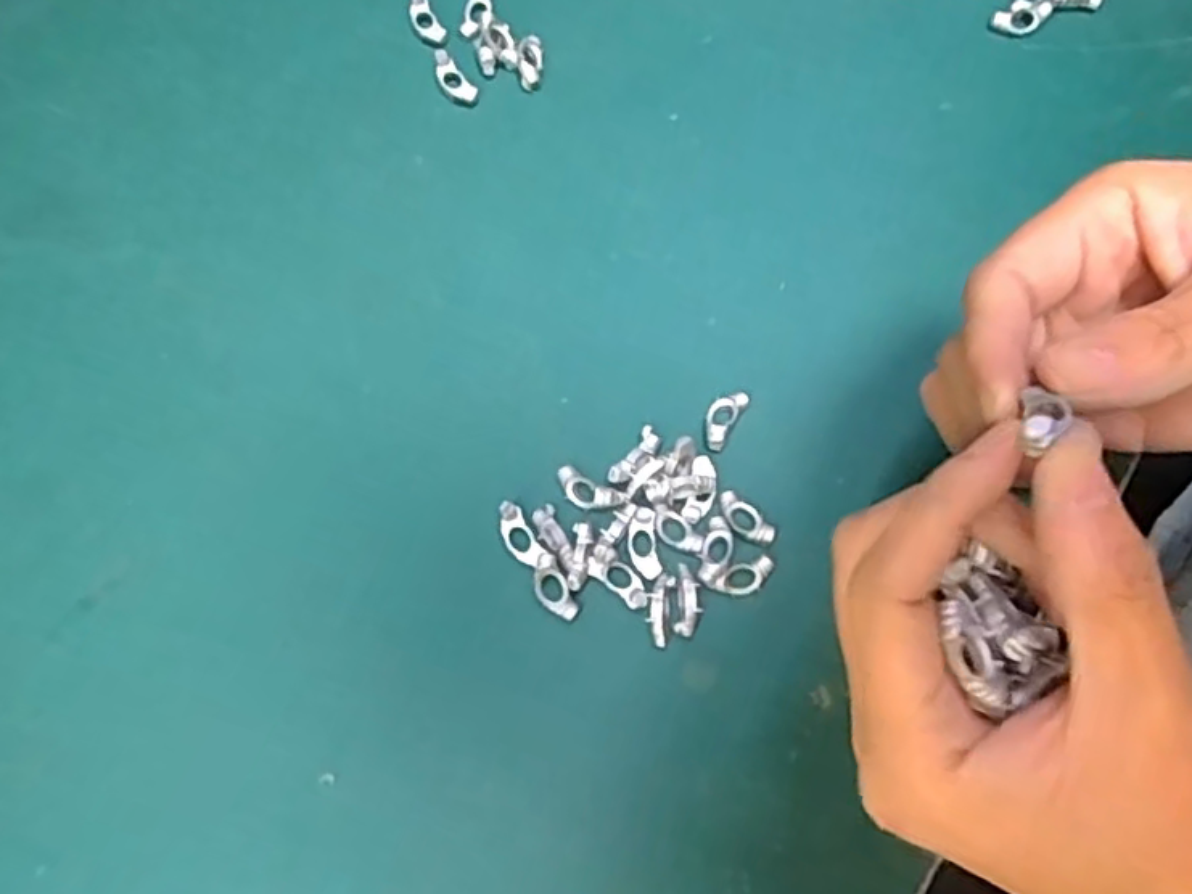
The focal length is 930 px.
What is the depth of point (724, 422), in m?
0.290
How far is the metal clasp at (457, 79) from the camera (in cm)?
33.4
